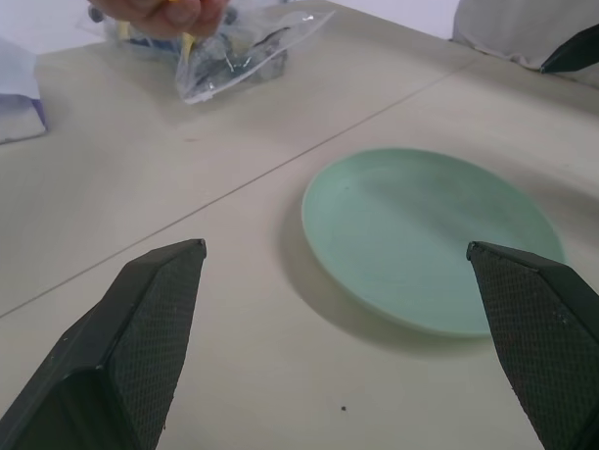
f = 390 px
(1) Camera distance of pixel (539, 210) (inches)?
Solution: 12.1 inches
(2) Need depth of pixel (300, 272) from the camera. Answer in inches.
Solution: 10.5 inches
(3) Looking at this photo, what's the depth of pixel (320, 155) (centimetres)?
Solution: 38.1 centimetres
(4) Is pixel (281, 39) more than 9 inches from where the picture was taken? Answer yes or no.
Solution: Yes
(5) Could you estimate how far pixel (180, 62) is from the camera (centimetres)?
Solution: 42.4 centimetres
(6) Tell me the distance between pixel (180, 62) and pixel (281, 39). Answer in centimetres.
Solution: 13.2 centimetres
